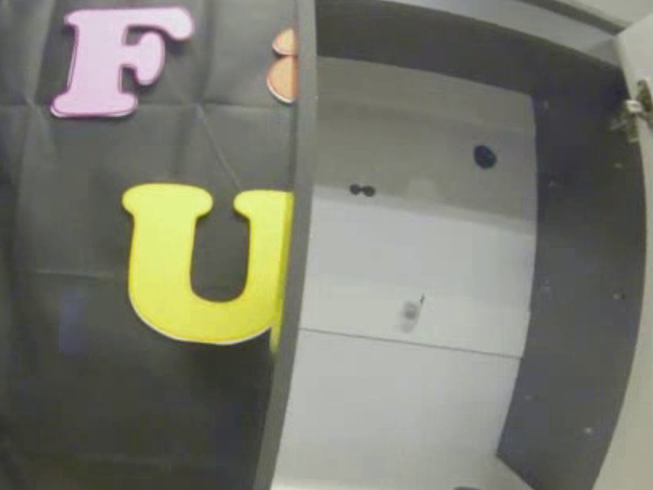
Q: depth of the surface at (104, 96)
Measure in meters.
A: About 0.96 m.
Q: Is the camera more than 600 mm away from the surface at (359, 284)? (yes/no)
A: Yes.
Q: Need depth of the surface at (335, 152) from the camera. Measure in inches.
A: About 30 in.
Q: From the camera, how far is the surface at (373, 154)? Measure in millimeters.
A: About 770 mm.
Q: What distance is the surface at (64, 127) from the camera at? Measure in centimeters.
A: About 93 cm.
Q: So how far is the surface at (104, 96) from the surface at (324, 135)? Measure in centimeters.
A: About 51 cm.
